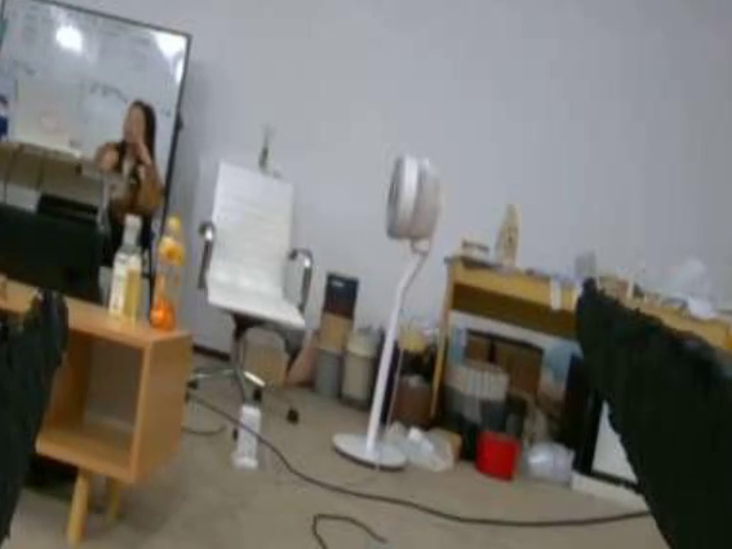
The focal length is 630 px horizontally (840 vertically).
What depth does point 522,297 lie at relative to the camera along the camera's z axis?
355.2 centimetres

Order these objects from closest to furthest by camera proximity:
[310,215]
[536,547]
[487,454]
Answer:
[536,547] → [487,454] → [310,215]

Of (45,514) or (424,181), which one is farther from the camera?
(424,181)

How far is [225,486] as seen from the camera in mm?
1962

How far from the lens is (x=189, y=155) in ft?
14.616

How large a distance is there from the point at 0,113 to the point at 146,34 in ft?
5.865

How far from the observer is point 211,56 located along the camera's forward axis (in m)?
4.456

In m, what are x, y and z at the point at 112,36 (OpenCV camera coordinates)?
(-1.813, -1.282, 4.368)

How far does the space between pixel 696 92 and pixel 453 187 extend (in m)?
1.604

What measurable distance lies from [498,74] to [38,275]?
11.509 feet

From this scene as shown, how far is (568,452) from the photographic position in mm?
3291

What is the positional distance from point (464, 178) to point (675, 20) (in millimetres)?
1539

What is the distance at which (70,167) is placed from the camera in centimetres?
265.5

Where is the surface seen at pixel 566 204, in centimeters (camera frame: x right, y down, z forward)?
(131.0, -34.0, 444.8)

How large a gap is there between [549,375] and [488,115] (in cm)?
135.8

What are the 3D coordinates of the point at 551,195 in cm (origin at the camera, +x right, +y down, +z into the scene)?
(121.9, -38.7, 444.9)

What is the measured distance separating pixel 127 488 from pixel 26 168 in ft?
5.028

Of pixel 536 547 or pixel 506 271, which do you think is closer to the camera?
pixel 536 547

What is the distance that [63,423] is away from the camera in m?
1.494

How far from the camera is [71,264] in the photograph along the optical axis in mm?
1592

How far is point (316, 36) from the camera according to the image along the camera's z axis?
445.8 cm

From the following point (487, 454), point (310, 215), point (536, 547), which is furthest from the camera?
point (310, 215)

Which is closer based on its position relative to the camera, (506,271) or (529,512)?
(529,512)
